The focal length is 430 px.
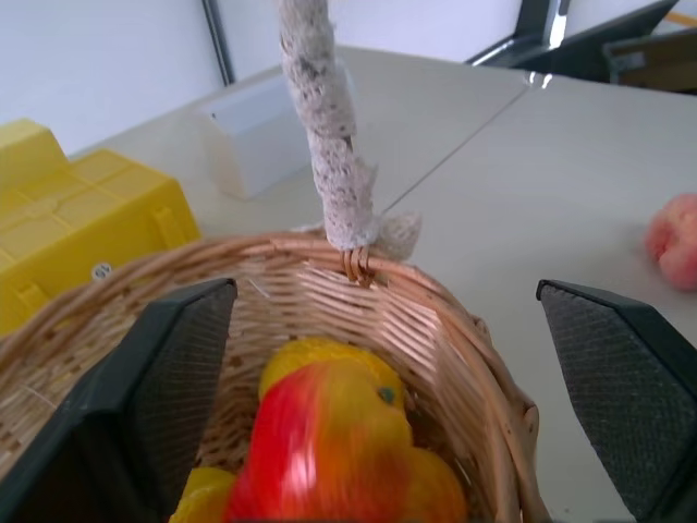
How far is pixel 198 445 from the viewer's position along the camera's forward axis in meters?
0.079

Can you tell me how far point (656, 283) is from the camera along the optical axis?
0.283 metres

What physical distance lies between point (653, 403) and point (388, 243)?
11.2 cm

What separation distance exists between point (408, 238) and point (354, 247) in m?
0.022

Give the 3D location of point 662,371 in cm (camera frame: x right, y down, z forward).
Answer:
(4.6, 1.6, 6.2)

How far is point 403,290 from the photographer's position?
159mm

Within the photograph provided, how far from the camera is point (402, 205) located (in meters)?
0.381

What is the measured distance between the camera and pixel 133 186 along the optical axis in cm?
29.1

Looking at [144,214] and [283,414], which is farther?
[144,214]

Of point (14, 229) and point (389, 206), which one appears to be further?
point (389, 206)

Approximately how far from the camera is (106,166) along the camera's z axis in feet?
1.054

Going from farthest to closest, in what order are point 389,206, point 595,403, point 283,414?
1. point 389,206
2. point 283,414
3. point 595,403

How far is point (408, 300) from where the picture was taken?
6.30 inches

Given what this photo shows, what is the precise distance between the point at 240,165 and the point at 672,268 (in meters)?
0.338

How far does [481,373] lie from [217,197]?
0.360m

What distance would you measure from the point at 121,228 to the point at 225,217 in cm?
12.9

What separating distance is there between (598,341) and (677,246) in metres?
0.241

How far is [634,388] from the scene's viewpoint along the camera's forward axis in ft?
0.226

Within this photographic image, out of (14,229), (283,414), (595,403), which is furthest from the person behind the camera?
(14,229)

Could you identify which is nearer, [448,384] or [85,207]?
[448,384]

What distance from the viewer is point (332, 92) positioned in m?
0.130

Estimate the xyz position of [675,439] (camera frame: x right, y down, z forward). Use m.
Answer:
(0.047, 0.025, 0.061)

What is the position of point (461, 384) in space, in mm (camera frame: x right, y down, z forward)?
(37, 40, 142)
